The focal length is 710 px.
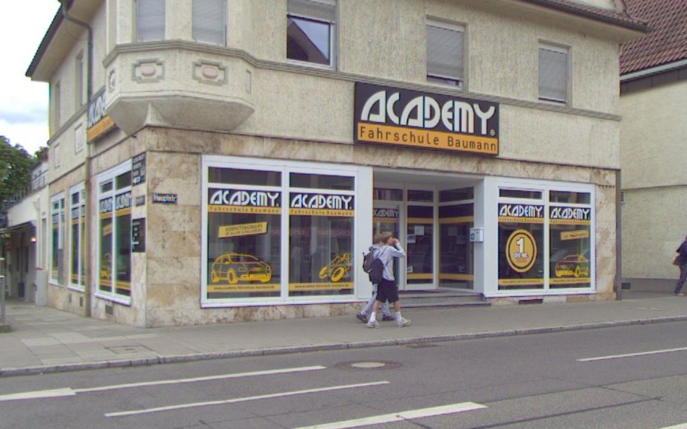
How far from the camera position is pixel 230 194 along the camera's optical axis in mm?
13594

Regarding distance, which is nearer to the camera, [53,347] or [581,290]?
[53,347]

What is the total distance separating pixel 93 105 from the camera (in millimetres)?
15938

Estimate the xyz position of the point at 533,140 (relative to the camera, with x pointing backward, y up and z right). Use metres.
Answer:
(-17.55, 1.76, 4.69)

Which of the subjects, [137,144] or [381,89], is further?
[381,89]

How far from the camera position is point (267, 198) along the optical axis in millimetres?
13933

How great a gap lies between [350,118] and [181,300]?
504cm

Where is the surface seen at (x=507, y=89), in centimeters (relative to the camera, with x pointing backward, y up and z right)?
(-1718, 290, 396)

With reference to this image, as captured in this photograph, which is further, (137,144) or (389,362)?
(137,144)

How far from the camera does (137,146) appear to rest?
42.9ft

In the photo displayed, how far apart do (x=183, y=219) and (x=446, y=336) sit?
203 inches

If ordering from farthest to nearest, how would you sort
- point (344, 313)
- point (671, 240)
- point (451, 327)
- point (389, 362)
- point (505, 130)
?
point (671, 240) > point (505, 130) > point (344, 313) > point (451, 327) > point (389, 362)

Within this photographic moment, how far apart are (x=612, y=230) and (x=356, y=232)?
796cm

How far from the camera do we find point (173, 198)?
42.6ft

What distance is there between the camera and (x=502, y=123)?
17.0 m

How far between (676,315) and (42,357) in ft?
39.3

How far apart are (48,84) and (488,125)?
14.7 meters

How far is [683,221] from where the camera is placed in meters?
21.4

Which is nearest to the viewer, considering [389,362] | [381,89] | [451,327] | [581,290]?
[389,362]

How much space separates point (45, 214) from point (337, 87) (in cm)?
1326

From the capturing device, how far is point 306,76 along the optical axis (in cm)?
1446

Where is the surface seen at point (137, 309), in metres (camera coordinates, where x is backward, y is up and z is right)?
(-12.89, -1.66, -3.71)

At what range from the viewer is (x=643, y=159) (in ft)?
74.3
